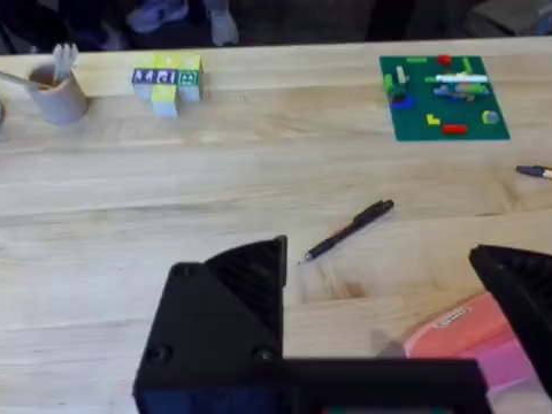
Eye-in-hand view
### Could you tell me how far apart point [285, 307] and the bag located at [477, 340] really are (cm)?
19.3cm

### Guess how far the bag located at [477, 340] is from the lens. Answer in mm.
355mm

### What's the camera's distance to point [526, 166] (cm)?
55.2cm

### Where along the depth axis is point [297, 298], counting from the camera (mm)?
464mm

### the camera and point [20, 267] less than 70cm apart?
yes

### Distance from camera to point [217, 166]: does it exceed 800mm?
no

